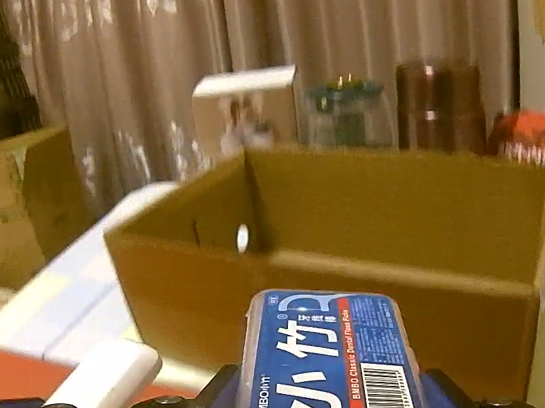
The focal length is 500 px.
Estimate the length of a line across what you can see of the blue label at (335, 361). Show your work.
Physical span ≈ 4.2 cm
Opposite edges: (255, 359), (409, 363)
Span in pixels = sqrt((409 - 255)^2 + (363 - 359)^2) = 154 px
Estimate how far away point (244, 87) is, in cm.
60.7
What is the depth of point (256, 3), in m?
1.40
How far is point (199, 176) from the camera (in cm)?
48.8
